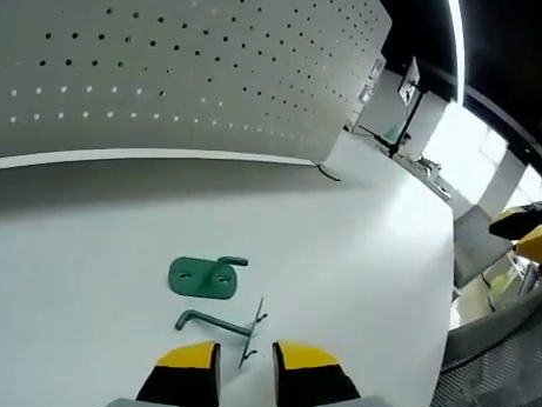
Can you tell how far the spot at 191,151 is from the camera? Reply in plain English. Around 29.5 cm.
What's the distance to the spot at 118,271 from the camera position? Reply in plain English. About 12.8 cm.
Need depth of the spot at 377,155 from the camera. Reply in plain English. Roughly 138.4 cm.
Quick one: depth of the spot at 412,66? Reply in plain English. 159.0 cm, roughly.
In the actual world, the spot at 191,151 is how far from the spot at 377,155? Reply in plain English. Close to 133.7 cm.
